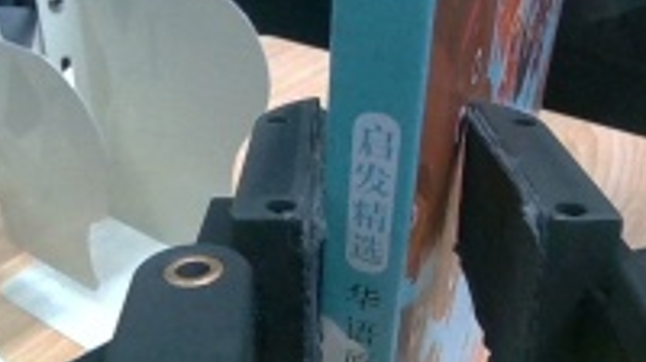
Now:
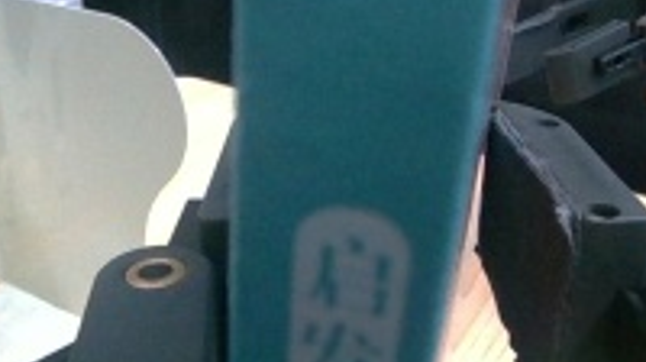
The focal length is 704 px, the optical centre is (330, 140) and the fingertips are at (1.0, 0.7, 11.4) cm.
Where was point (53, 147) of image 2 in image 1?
[150, 98]
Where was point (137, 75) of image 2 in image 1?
[224, 36]
